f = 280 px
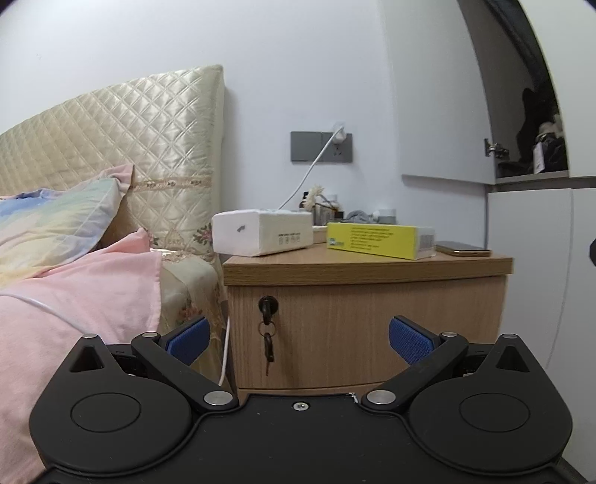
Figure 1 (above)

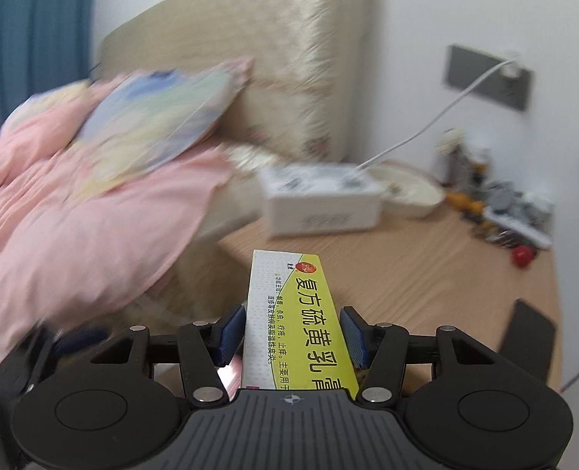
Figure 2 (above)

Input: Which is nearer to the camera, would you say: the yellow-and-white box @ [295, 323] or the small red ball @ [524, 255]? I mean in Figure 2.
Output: The yellow-and-white box
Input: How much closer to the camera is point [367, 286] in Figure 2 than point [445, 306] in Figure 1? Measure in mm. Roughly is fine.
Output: 64 mm
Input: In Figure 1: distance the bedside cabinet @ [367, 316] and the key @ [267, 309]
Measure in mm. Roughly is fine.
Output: 121 mm
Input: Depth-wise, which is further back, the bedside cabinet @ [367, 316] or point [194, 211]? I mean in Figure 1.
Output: Point [194, 211]
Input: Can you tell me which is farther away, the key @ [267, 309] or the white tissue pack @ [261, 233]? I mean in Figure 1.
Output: The white tissue pack
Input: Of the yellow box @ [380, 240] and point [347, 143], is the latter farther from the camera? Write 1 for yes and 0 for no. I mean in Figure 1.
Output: 1
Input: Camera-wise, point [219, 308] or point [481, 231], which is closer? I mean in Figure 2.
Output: Point [481, 231]
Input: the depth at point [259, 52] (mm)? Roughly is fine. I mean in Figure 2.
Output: 537 mm
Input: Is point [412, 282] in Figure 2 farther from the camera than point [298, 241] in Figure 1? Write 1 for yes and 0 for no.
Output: 0
